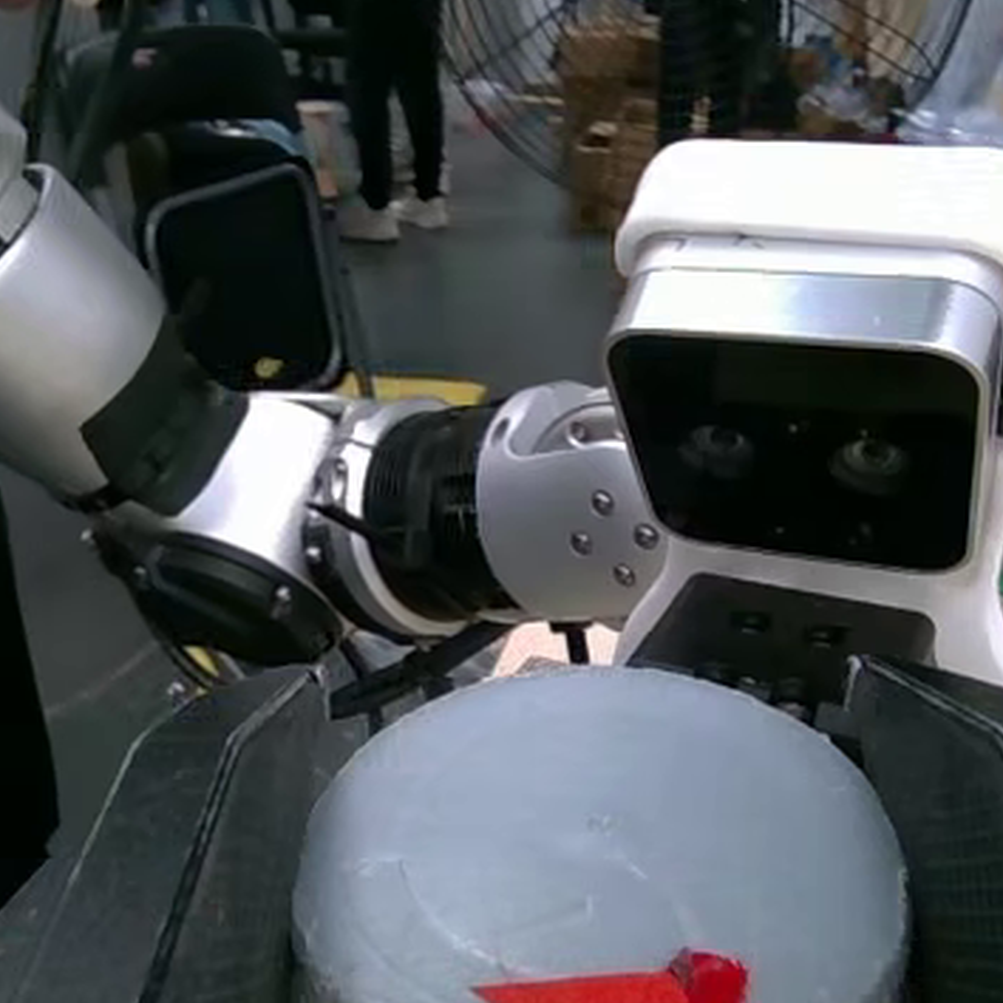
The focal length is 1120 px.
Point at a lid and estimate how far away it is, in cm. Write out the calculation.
Position in the image: (576, 823)
Edge pixels: (296, 927), (905, 927)
Size in the image = 905 − 296 = 609 px
Real size ≈ 4.4 cm
Depth = focal length × real size / size in the image = 1120 × 4.4 / 609 = 8.1 cm
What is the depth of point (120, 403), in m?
0.280
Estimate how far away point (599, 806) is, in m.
0.089
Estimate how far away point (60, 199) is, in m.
0.264
